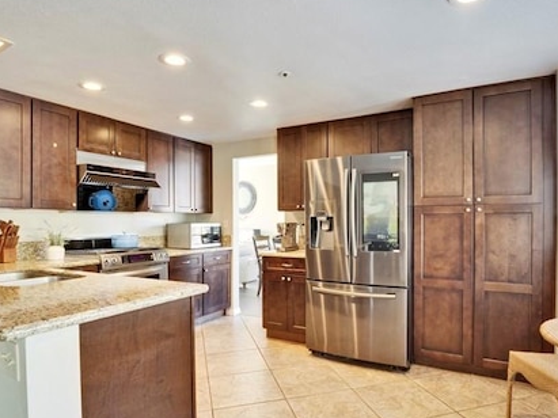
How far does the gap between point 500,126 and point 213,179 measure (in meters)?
3.52

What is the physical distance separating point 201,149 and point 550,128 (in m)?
3.86

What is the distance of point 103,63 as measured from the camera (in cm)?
250

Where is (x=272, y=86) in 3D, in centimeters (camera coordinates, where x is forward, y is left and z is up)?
(288, 4, 94)

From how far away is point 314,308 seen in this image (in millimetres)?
3402

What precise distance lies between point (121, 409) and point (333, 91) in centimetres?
258

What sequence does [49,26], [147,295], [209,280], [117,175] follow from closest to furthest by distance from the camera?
[147,295] → [49,26] → [117,175] → [209,280]

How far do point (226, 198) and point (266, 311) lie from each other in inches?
69.2

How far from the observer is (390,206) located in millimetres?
3084

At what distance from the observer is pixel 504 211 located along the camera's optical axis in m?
2.76

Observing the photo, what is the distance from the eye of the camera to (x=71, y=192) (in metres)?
3.49

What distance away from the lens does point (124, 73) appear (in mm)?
2673

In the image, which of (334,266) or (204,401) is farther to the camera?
(334,266)

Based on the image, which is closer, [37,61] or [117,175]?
[37,61]

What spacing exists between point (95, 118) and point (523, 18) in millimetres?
3563

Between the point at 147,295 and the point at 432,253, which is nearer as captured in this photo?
the point at 147,295

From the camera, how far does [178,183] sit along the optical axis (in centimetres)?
465

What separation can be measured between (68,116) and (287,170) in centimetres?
217

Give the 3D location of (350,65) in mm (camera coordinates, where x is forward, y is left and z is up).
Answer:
(2507, -495, 966)

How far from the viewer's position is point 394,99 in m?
3.20

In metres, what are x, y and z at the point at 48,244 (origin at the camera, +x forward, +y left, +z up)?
(3.55, 2.17, -0.35)

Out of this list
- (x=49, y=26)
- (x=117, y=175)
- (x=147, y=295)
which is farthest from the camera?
(x=117, y=175)

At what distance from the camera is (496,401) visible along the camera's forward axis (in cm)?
242
